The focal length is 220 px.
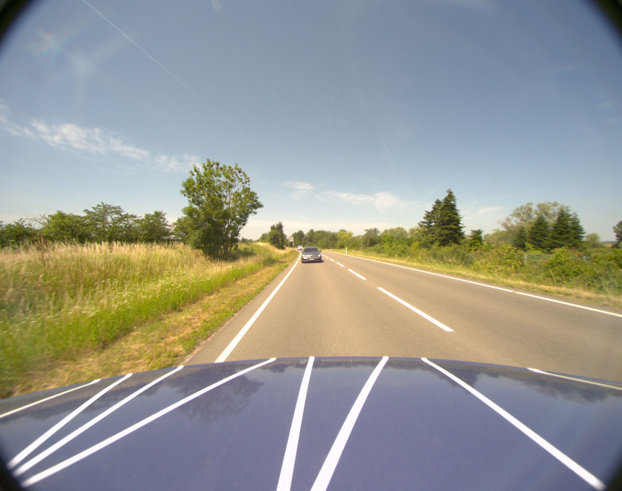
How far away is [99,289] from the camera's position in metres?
6.26

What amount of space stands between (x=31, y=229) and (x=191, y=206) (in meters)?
27.9

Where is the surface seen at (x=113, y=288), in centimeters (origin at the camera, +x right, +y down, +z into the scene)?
(-570, 116, 627)

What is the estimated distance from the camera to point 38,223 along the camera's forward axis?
2703 centimetres

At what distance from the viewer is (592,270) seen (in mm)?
7967

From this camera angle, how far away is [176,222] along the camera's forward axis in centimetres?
3321

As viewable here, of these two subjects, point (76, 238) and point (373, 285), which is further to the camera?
point (76, 238)

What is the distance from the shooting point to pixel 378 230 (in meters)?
66.9

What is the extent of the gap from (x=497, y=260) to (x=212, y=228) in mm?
19996

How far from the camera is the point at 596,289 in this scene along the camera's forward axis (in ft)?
23.8

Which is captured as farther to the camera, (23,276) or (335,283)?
(335,283)

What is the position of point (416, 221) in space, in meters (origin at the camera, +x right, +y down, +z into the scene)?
(32.84, -8.14, 68.48)

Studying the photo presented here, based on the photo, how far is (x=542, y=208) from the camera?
70.2 meters

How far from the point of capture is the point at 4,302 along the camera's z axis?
12.6 ft

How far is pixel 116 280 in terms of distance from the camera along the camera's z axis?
696 centimetres

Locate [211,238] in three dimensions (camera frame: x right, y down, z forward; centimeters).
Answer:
(-674, -66, 1467)

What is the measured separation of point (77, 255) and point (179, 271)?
11.2ft

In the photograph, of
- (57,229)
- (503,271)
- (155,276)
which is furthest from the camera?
(57,229)

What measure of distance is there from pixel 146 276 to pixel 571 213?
60.0m

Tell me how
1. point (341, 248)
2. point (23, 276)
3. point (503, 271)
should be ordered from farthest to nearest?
point (341, 248)
point (503, 271)
point (23, 276)

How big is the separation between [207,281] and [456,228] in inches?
1687

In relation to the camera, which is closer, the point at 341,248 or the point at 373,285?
the point at 373,285

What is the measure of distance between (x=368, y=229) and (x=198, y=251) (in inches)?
2249
